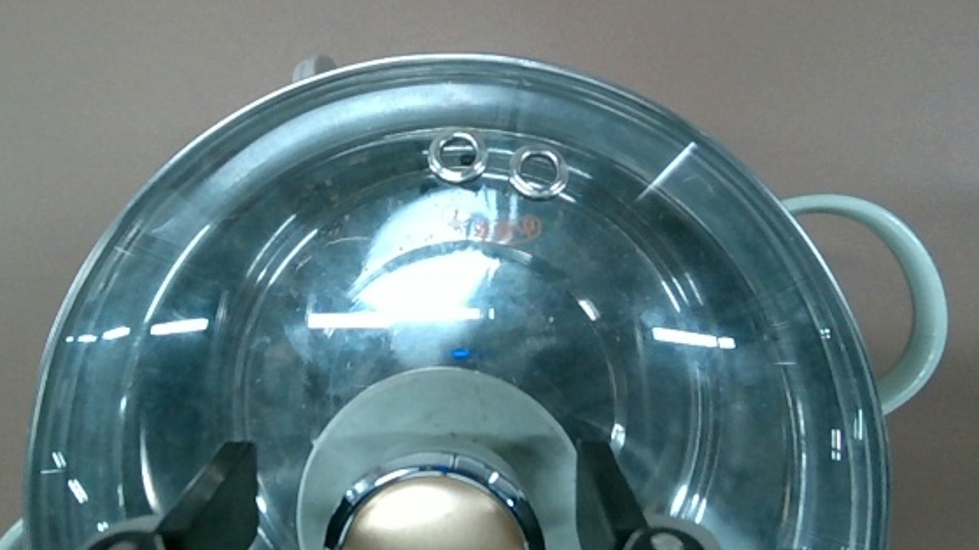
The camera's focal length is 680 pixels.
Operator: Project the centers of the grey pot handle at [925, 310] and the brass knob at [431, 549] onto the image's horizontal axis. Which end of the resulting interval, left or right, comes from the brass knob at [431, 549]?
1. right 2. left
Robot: 2
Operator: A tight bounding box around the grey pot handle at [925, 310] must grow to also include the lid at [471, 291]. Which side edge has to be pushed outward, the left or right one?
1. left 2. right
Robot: 1
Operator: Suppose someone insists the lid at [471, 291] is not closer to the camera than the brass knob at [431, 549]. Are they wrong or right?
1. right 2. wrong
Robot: 1
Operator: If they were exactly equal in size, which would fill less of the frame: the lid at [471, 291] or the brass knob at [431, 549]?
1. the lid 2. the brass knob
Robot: 1
